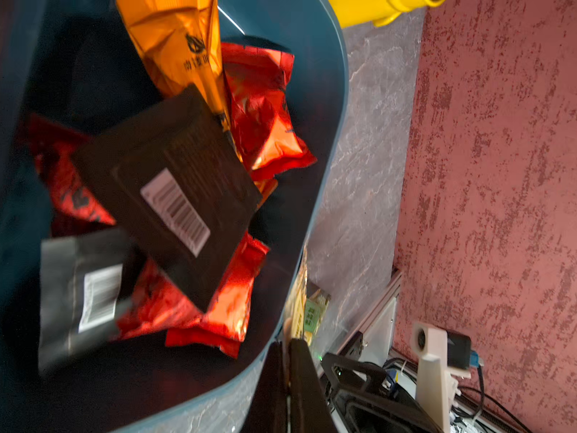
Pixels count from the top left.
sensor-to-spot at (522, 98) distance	39 cm
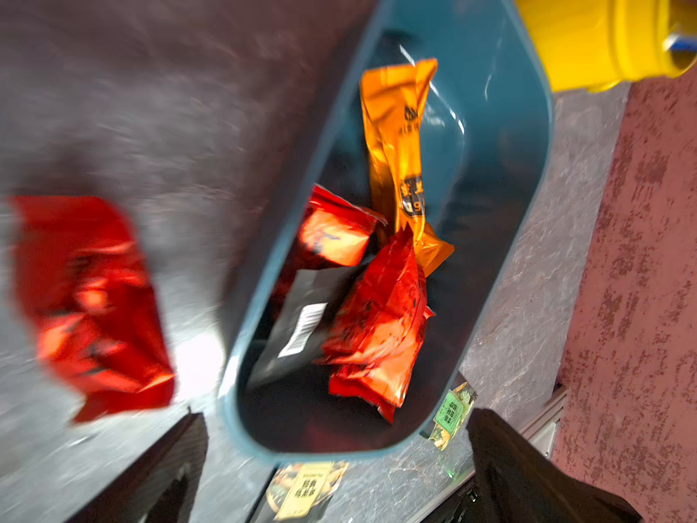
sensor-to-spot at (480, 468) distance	9 cm
